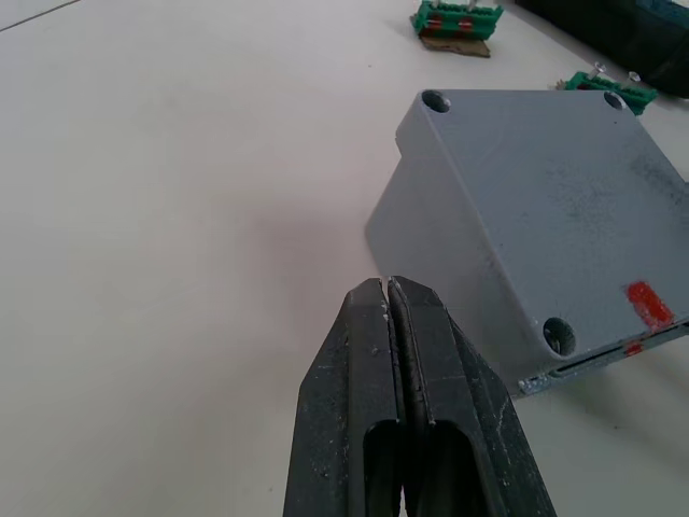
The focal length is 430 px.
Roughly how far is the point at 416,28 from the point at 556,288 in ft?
0.599

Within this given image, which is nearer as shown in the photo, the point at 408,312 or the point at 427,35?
the point at 408,312

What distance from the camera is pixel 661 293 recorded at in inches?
3.99

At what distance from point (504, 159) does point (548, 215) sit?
18mm

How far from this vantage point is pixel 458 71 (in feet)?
0.774

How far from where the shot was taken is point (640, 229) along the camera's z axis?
110 millimetres

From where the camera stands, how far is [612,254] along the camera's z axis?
103 mm

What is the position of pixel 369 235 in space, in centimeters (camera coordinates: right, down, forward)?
(0.8, -0.8, 14.5)

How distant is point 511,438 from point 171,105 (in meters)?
0.166

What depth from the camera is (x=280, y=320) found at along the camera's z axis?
0.134 meters

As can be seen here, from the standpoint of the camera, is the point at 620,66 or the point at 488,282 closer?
the point at 488,282

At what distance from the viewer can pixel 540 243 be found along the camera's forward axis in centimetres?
9.9

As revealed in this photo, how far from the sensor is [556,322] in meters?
0.091

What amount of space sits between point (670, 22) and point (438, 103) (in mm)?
208

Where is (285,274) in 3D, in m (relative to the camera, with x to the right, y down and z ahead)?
(-0.020, 0.005, 0.143)

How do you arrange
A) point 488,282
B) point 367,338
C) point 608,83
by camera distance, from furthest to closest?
point 608,83 > point 488,282 > point 367,338

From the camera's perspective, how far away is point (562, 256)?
99mm

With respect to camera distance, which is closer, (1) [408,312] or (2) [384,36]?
(1) [408,312]

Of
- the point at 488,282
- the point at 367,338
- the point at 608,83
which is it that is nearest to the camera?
the point at 367,338

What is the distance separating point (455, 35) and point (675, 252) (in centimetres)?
16.9

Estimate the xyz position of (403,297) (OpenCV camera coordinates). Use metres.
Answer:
(0.011, 0.008, 0.082)

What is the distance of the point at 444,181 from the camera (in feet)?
0.343
